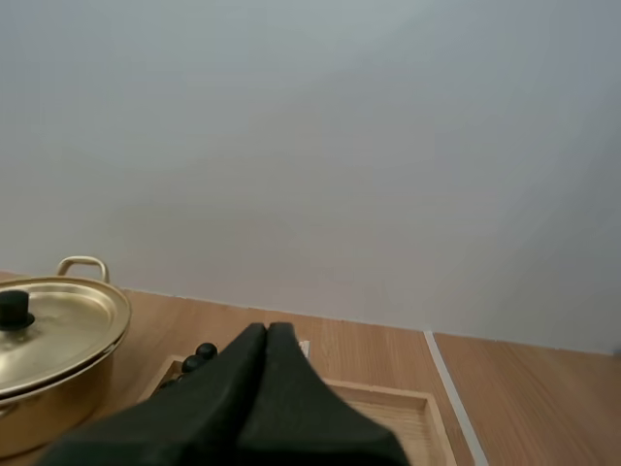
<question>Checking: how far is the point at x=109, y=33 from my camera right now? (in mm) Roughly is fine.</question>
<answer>409 millimeters</answer>
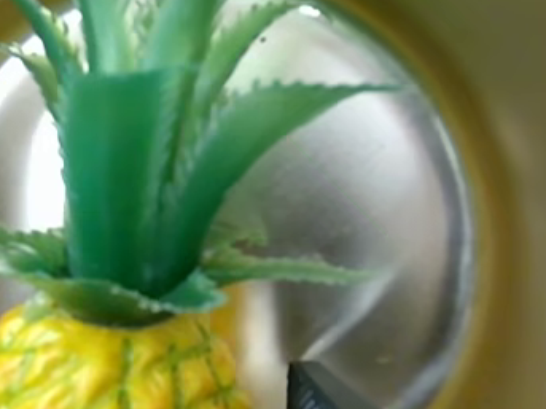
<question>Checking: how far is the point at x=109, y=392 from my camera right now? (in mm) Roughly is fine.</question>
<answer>86 millimeters</answer>
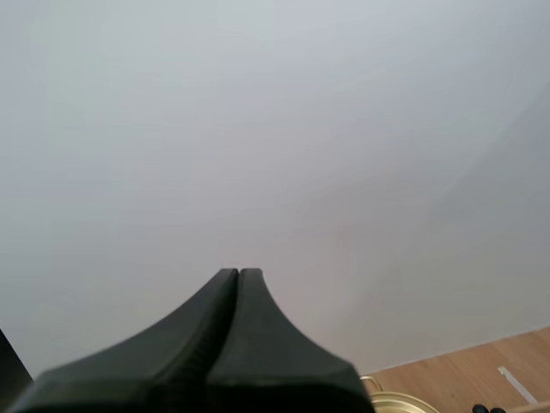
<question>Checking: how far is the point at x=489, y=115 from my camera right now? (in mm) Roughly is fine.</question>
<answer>504 millimeters</answer>
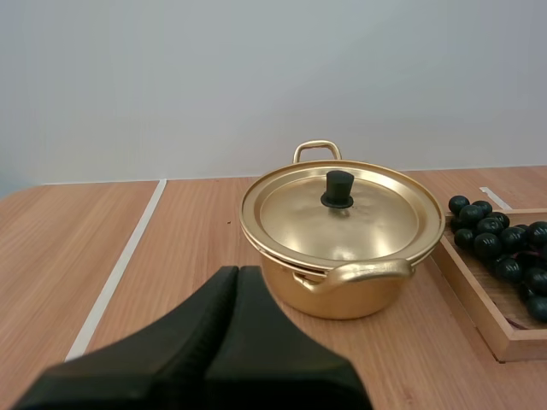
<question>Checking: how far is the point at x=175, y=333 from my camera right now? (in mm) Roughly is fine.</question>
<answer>72 millimeters</answer>
